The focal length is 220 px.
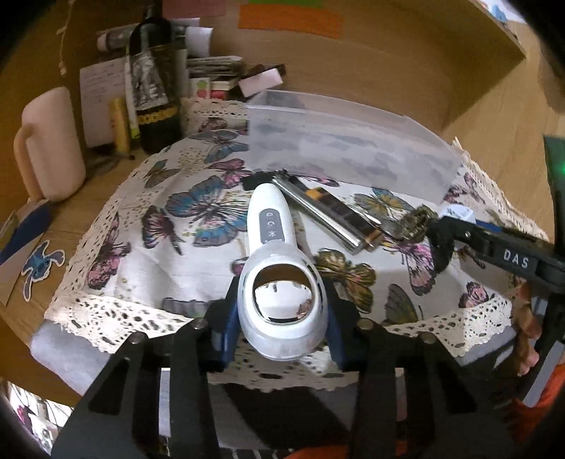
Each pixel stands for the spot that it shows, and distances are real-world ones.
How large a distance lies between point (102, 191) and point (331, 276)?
28.1 cm

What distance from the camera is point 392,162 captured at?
0.210 meters

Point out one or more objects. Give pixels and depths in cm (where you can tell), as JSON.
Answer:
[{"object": "butterfly cloth", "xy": [198, 212], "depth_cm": 17.5}, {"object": "clear plastic bin", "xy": [346, 148]}, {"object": "chrome tube", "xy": [318, 215], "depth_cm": 17.5}, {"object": "pink mug", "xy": [49, 145]}, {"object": "dark wine bottle", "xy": [152, 81], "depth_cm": 20.0}, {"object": "dark gold-labelled bottle", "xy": [339, 208], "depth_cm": 18.2}]

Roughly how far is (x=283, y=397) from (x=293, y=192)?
15.9 centimetres

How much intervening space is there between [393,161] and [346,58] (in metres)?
0.306

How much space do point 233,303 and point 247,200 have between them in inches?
4.72

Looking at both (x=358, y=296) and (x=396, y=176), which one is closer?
(x=358, y=296)

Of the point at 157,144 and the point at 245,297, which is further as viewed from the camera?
the point at 157,144

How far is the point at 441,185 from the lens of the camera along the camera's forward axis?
8.57 inches

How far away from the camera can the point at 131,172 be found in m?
0.234

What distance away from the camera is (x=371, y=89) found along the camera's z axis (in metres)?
0.378

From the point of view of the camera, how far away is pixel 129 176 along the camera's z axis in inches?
8.75

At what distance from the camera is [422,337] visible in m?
0.063

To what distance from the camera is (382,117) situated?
1.013 feet

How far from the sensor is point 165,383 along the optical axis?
76mm

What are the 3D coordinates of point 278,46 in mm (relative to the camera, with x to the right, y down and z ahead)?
(-9, -360, 319)

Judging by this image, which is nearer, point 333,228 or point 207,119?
point 333,228

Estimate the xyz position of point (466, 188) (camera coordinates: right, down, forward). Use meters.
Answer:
(0.356, -0.078, 0.303)
